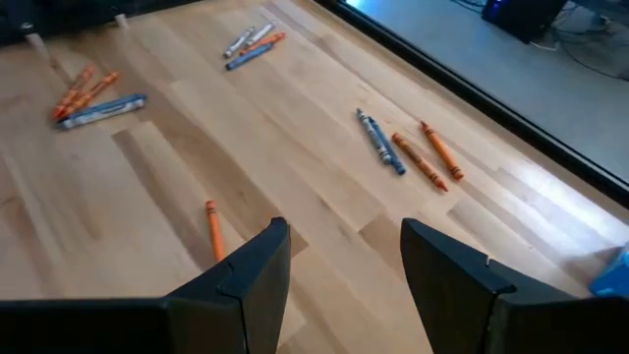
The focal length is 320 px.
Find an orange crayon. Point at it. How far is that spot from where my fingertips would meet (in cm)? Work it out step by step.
Where the fingertips would meet: pixel (352, 230), depth ≈ 10.9 cm
Orange crayon: pixel (423, 165), depth ≈ 36.4 cm
Forward = object depth - fingertip depth = 36.4 - 10.9 = 25.5 cm
Right of the fingertips ≈ 10.6 cm
Down from the fingertips ≈ -3.1 cm
Distance = √(forward² + right² + down²) = √(25.5² + 10.6² + (-3.1)²) = 27.8 cm
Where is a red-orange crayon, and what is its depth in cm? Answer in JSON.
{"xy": [84, 77], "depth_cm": 38.4}
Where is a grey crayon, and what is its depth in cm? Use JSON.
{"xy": [364, 117], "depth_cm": 39.9}
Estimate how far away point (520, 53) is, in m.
2.38
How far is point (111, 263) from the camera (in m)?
0.26
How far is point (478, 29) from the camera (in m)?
2.52
